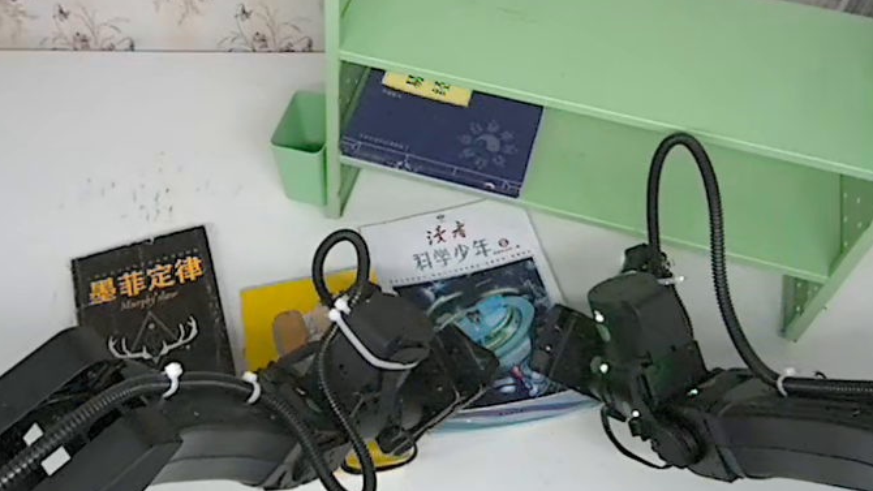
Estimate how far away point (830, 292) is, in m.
0.89
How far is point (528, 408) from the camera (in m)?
0.92
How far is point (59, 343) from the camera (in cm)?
52.0
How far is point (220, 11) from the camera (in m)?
1.23
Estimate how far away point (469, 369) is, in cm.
83.7
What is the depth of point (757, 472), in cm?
64.1
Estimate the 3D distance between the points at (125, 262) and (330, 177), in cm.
23.6
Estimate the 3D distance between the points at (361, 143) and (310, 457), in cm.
37.1
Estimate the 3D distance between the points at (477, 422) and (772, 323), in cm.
33.9
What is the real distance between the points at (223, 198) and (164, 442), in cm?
61.8
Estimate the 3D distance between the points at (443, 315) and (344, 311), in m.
0.28
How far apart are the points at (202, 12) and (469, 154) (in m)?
0.47
